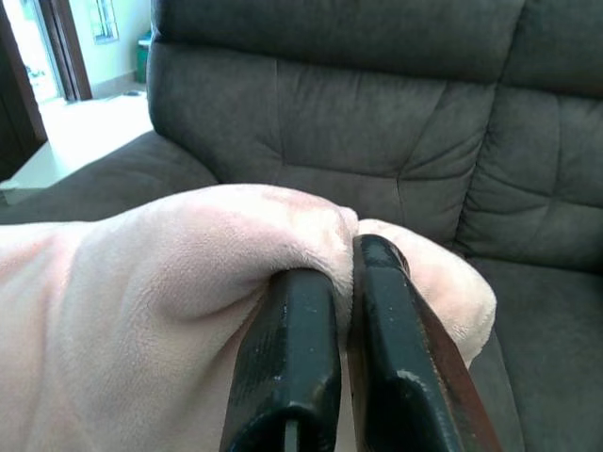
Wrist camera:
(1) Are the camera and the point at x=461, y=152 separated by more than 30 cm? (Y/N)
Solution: Y
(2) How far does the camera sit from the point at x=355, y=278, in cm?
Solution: I'd say 7.6 cm.
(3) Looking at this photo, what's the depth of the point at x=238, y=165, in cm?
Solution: Looks like 73.7 cm.
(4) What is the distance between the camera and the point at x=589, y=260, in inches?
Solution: 28.5 in.
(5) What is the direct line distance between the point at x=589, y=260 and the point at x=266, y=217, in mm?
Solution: That's roughly 859 mm.
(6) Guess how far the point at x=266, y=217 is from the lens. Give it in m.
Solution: The point at x=266, y=217 sits about 0.079 m away.
